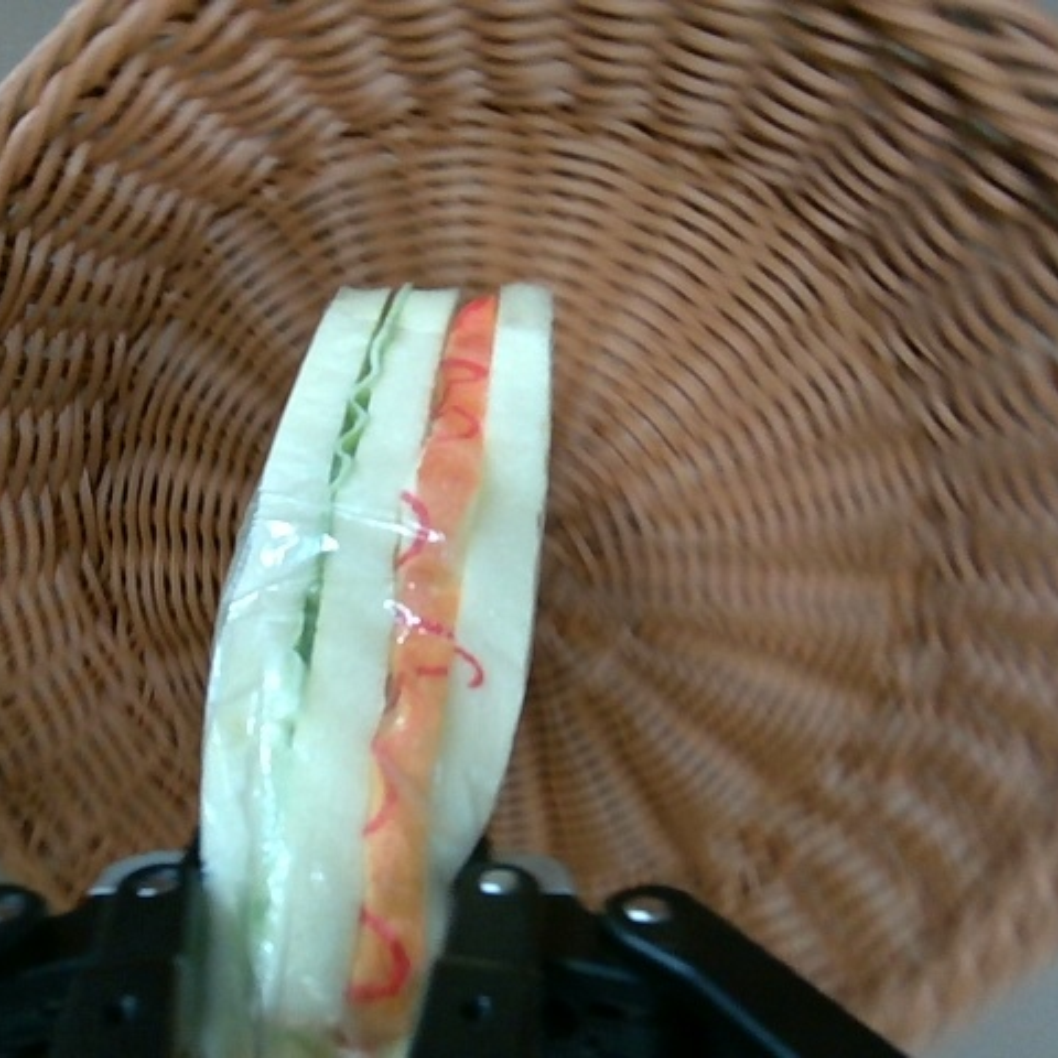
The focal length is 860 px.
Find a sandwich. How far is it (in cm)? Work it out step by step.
Pixel: (371, 651)
Edges: (211, 653), (523, 686)
Span in the image = sqrt((523 - 211)^2 + (686 - 653)^2) = 314 px
Real span: about 5.0 cm
Distance = focal length * real span / span in the image = 860 * 5.0 / 314 = 13.7 cm
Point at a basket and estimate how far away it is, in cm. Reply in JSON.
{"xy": [816, 225], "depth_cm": 19.5}
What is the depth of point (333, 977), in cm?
11.7
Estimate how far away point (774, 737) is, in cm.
22.9
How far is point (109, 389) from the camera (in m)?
0.224
